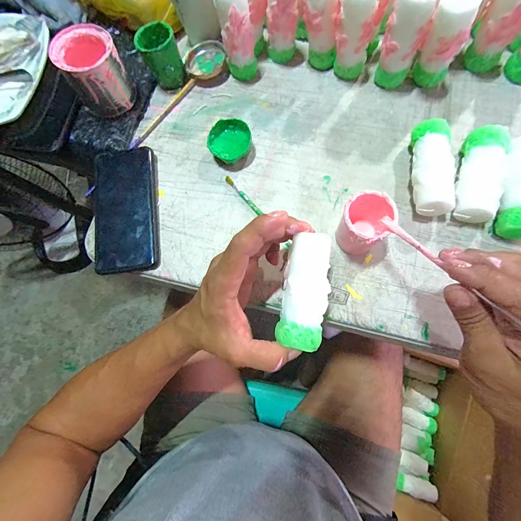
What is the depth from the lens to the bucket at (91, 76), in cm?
36.2
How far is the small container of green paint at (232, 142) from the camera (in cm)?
36.0
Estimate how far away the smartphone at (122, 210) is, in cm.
35.0
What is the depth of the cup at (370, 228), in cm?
30.0
